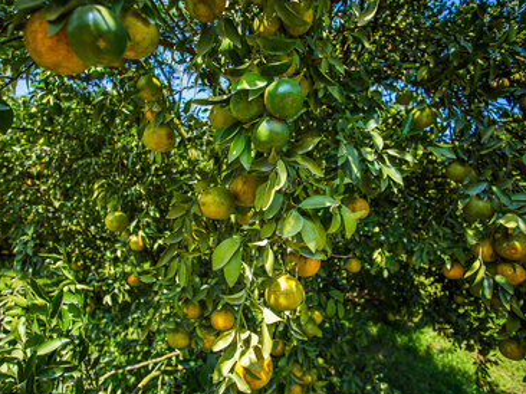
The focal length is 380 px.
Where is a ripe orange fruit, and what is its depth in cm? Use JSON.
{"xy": [51, 48], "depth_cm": 37.3}
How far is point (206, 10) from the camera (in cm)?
50.3
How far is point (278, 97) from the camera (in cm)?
45.3
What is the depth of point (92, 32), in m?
0.33
